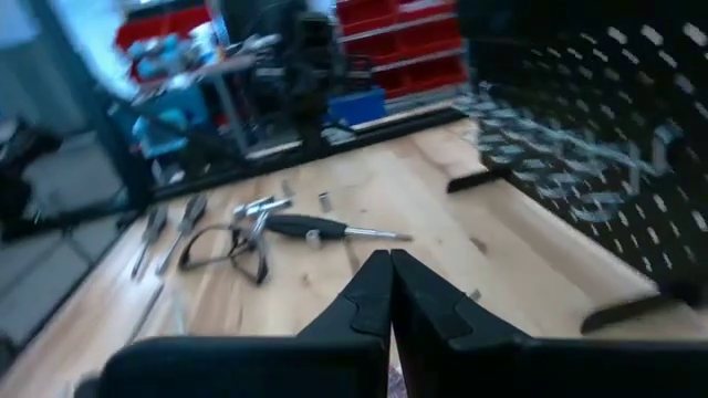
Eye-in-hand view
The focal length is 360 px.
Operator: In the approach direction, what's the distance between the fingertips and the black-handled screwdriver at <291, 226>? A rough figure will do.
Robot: 323 millimetres
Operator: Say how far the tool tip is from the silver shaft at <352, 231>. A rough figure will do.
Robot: 332 millimetres
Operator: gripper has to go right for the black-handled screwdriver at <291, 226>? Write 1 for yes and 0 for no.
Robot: 0
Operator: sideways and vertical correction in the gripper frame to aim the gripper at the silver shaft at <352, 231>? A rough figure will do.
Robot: 15 millimetres left, then 134 millimetres down
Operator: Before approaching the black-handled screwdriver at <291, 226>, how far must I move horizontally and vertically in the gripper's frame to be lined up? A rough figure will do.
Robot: 94 millimetres left, then 136 millimetres down
